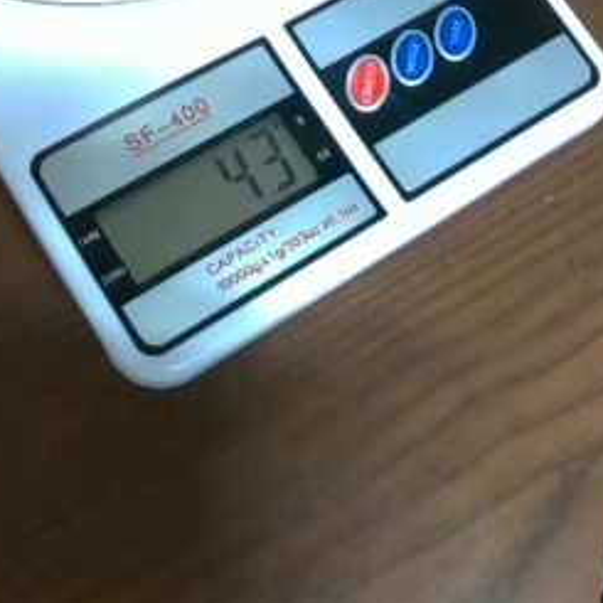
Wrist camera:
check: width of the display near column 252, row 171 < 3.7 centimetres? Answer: Yes
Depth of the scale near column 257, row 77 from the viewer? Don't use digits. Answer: Twenty centimetres
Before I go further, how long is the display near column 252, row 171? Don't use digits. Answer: Five centimetres
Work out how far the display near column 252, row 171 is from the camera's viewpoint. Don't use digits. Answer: Nineteen centimetres
